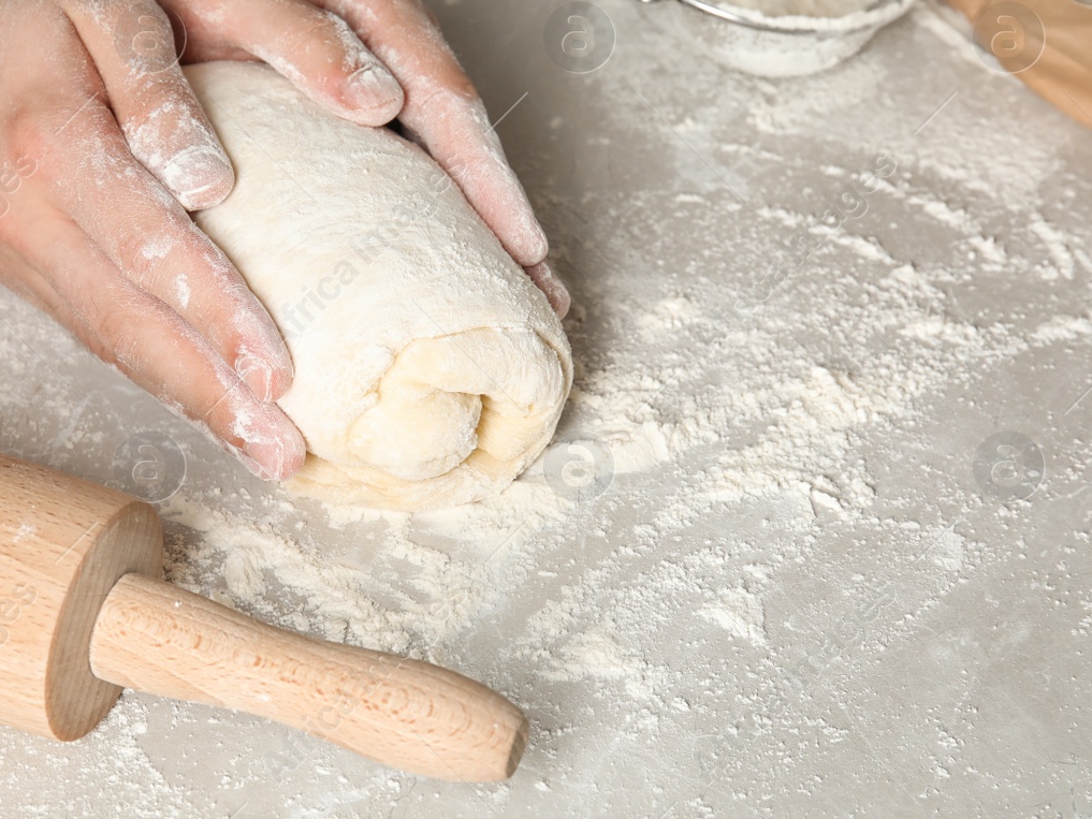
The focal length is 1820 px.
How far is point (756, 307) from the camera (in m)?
0.556
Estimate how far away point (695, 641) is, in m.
0.482
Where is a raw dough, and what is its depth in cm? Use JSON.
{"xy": [382, 302], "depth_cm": 46.8}
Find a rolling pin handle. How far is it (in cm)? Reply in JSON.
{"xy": [304, 682], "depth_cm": 42.9}
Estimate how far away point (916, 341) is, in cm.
55.1
